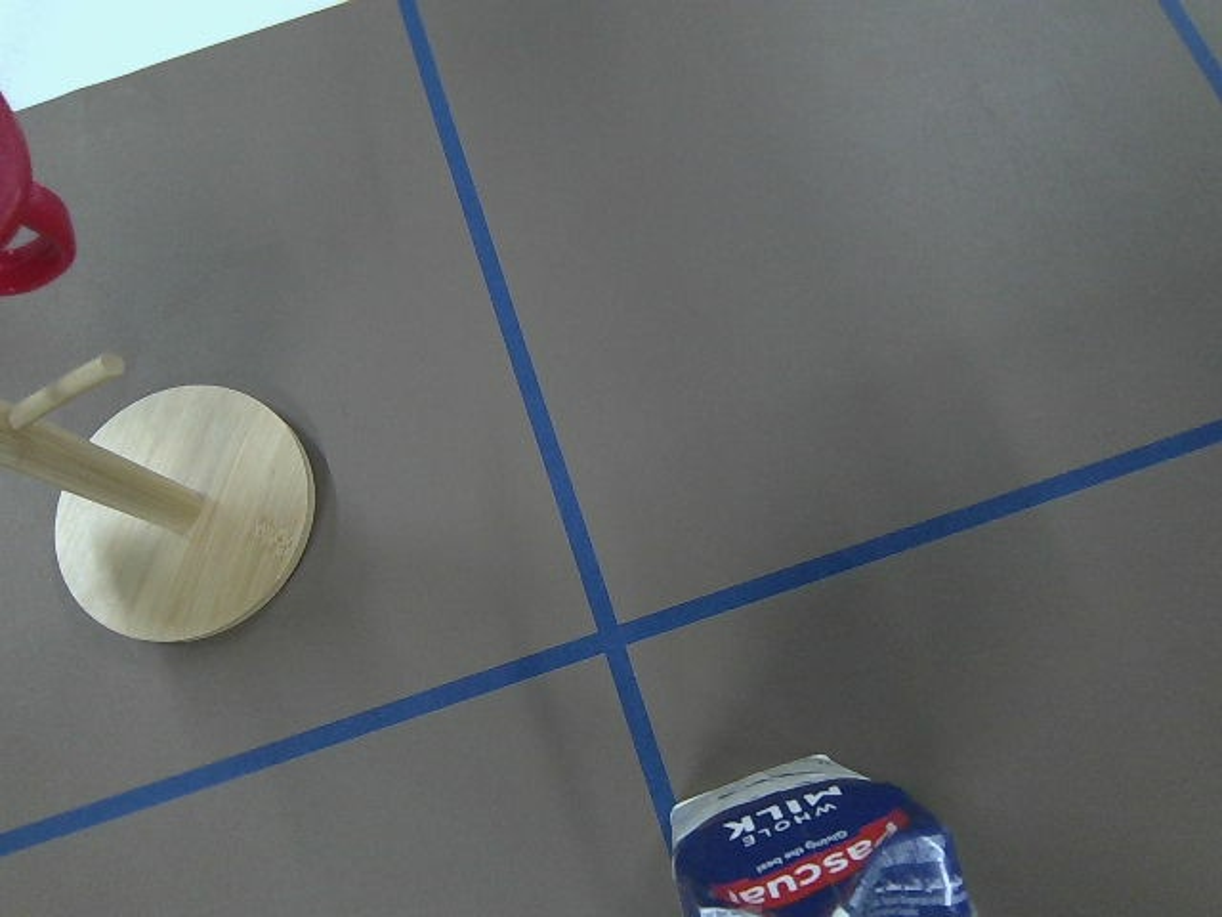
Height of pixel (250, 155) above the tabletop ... 0.0 inches.
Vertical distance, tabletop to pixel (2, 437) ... 5.9 inches.
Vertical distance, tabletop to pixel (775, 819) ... 5.4 inches.
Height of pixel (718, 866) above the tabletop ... 5.8 inches.
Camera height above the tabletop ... 16.9 inches.
